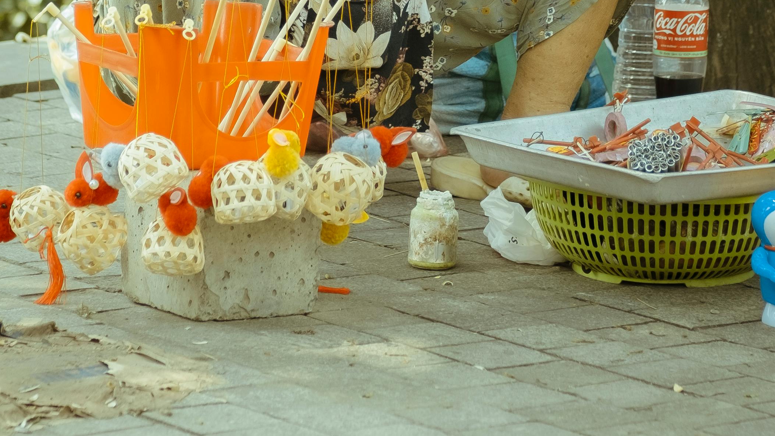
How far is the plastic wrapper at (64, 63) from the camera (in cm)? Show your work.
Edges: (61, 20), (72, 118)
Physical size ≈ 16.0 cm
Size in pixels = √((72 - 61)² + (118 - 20)²) = 99 px
Focal length ≈ 3690 px
Distance from the camera = focal length · physical size / size in pixels = 3690 · 16.0 / 99 = 596.4 cm
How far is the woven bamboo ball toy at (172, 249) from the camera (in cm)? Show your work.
Edges: (140, 253), (205, 253)
Physical size ≈ 7.8 cm
Size in pixels = 205 - 140 = 65 px
Distance from the camera = focal length · physical size / size in pixels = 3690 · 7.8 / 65 = 442.8 cm
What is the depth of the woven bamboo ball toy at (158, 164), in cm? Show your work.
Edges: (122, 189), (181, 154)
Physical size ≈ 8.3 cm
Size in pixels = √((181 - 122)² + (189 - 154)²) = 69 px
Distance from the camera = focal length · physical size / size in pixels = 3690 · 8.3 / 69 = 443.9 cm
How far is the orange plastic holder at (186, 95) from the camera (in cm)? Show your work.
Edges: (80, 85), (317, 84)
Physical size ≈ 29.5 cm
Size in pixels = √((317 - 80)² + (85 - 84)²) = 237 px
Distance from the camera = focal length · physical size / size in pixels = 3690 · 29.5 / 237 = 459.3 cm
